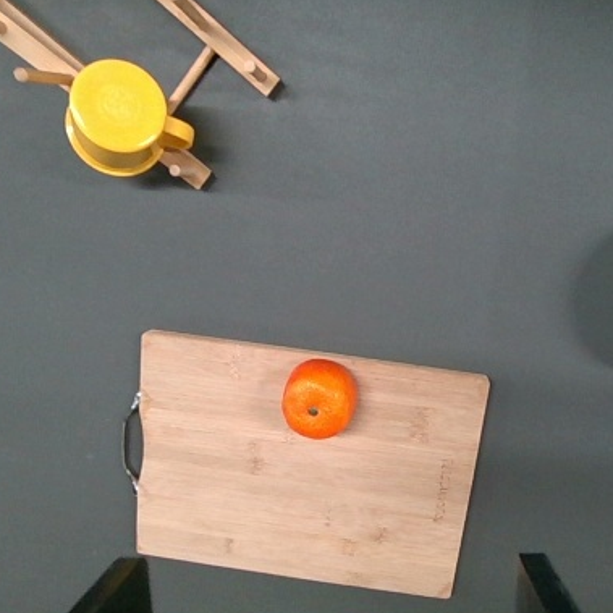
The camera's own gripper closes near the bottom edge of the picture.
Looking down the gripper's axis, the fingertips are behind the yellow cup by 31.3cm.
To be level with the orange, the gripper must still advance 37.2cm.
To line up with the yellow cup, the gripper must shift left.
The horizontal offset in the image from the tool tip to the orange is 3.5cm to the left.
Aligning the fingers with the yellow cup, as seen in the wrist camera, takes a vertical move of 20.7cm up.
